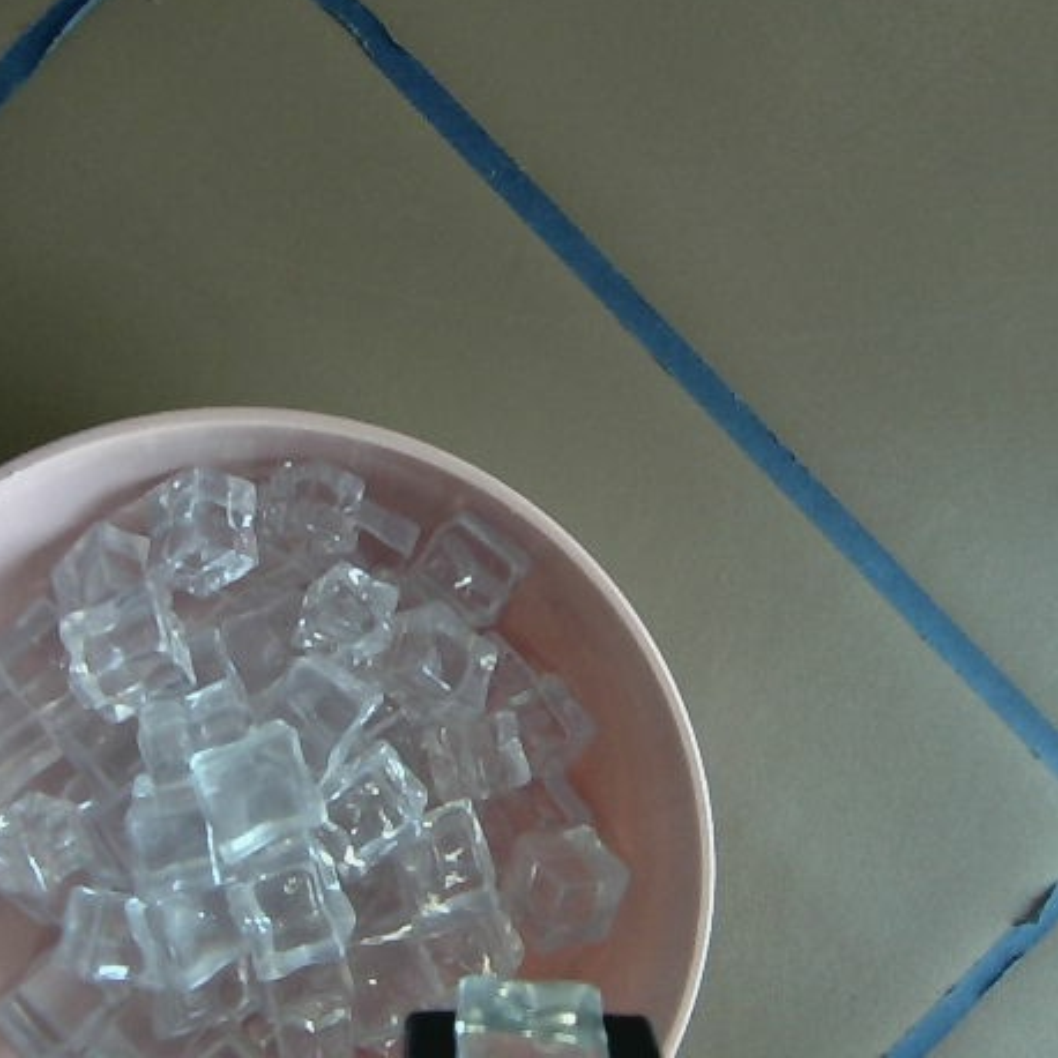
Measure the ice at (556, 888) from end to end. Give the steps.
Actual size ≈ 3.2 cm
Opposite edges: (505, 899), (627, 874)
Size in the image = √((627 - 505)² + (899 - 874)²) = 125 px
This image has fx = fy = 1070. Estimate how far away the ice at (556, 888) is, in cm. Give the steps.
Depth = focal length · actual size / size in the image = 1070 · 3.2 / 125 = 27.4 cm
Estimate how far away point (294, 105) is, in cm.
31.1
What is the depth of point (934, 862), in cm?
34.1
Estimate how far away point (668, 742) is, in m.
0.236
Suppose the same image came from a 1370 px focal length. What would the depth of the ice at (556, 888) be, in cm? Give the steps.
Depth = focal length · actual size / size in the image = 1370 · 3.2 / 125 = 35.1 cm
